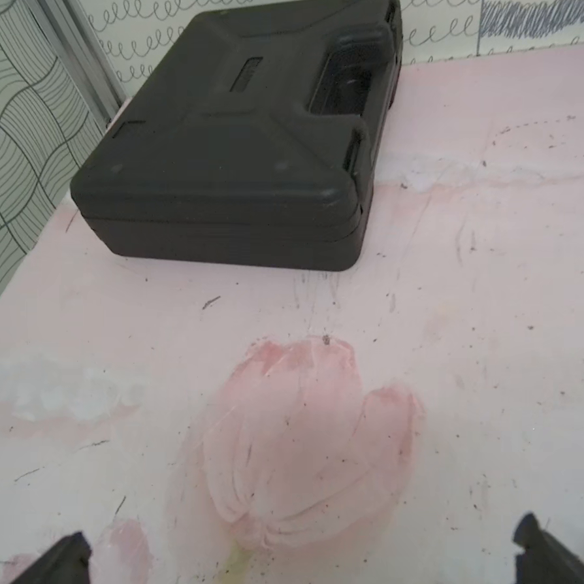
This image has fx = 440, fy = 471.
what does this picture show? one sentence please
a dark plastic carrying case sits on a worn pink and white surface with a flower design, with patterned panels behind it.
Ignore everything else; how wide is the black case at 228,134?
18.8 centimetres
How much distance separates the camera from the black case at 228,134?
27.0 centimetres
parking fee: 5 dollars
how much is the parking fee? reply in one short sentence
the parking fee is 5 dollars.
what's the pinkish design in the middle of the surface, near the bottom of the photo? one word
flower
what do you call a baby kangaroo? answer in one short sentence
a baby kangaroo is called a joey.
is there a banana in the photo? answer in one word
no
